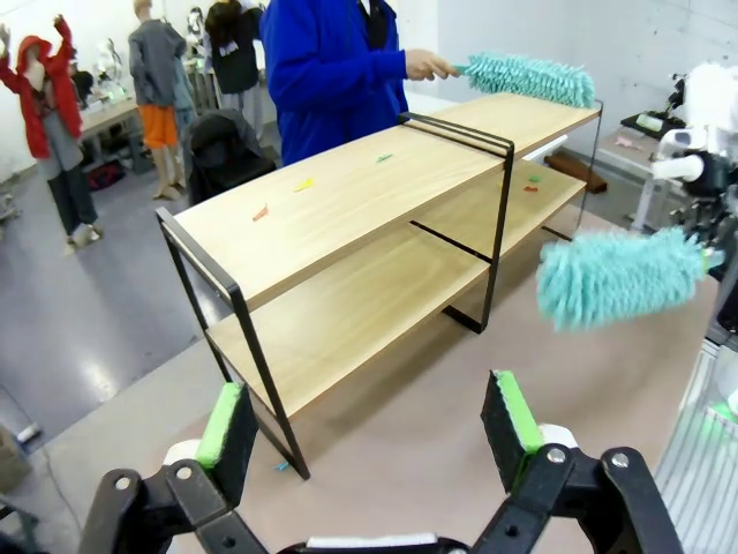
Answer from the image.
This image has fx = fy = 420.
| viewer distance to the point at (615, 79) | 8.4 feet |
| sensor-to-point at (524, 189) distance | 2.7 feet |
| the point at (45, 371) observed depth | 5.9 feet |
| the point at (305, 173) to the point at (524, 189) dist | 1.7 feet |
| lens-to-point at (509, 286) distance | 2.8 feet |
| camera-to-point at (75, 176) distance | 7.8 feet |
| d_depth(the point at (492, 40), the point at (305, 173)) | 7.9 feet |
